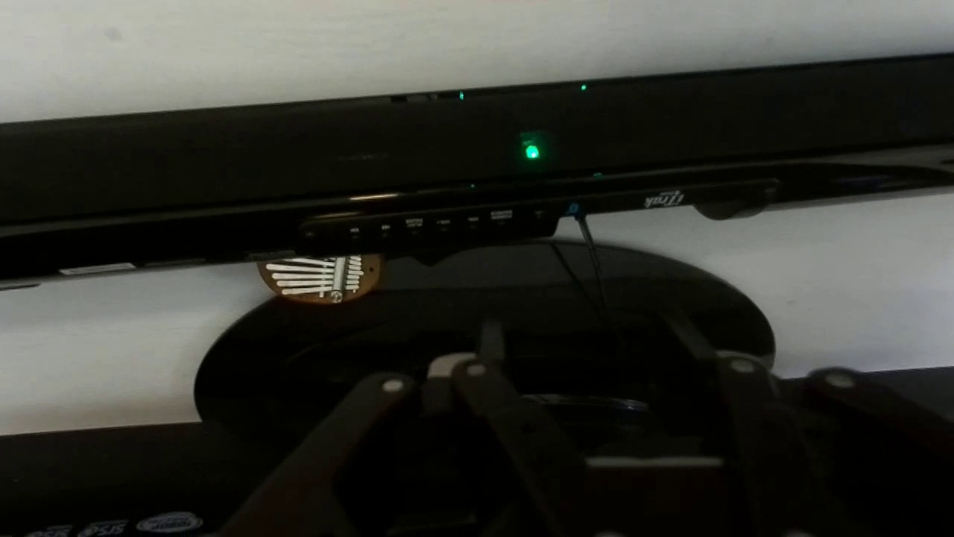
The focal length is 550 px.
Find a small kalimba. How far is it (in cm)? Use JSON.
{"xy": [320, 280], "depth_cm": 30.1}
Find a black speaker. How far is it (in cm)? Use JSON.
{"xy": [298, 157], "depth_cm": 24.3}
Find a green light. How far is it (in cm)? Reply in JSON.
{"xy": [531, 151], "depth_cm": 24.7}
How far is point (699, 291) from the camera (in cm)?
36.2
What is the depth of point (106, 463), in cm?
29.8
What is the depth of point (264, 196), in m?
0.234
